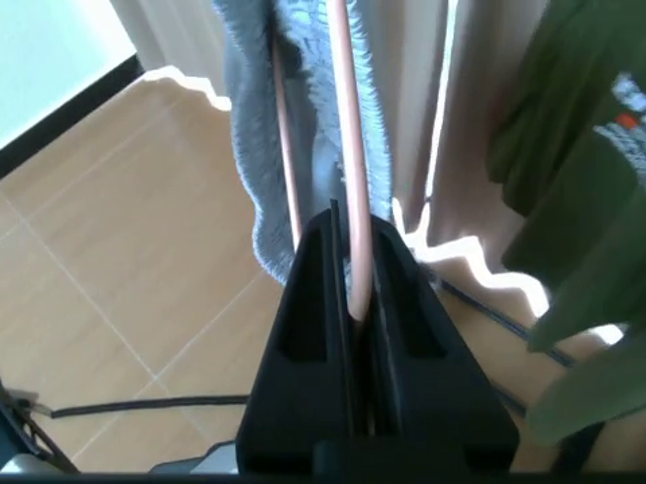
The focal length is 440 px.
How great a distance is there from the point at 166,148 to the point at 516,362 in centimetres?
125.9

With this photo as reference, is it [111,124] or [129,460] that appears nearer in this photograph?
[129,460]

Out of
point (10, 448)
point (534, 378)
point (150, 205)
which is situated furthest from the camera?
point (150, 205)

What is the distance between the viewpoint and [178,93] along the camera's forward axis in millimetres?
1614

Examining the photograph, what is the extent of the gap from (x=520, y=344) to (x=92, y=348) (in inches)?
44.43

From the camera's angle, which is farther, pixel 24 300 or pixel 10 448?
pixel 24 300

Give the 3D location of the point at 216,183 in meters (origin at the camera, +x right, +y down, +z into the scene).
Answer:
(-0.343, -0.188, 1.407)

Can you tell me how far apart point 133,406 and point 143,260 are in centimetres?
42.5

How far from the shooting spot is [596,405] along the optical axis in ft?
1.69

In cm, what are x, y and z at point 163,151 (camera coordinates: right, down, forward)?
(-54.9, -31.3, 150.4)

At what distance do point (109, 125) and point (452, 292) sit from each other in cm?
133.3

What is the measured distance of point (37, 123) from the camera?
5.159 feet

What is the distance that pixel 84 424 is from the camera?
3.675ft

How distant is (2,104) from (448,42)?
1566 mm

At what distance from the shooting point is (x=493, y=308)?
1091 mm

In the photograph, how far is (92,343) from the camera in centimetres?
121.8

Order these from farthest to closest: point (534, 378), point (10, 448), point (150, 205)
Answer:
point (150, 205) → point (534, 378) → point (10, 448)

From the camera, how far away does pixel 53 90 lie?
161.5 centimetres

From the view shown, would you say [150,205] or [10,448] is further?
[150,205]

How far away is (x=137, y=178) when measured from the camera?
57.72 inches

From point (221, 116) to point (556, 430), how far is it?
1.34m

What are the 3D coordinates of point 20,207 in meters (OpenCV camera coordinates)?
(-1.035, -0.118, 1.478)

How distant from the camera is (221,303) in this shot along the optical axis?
1214mm
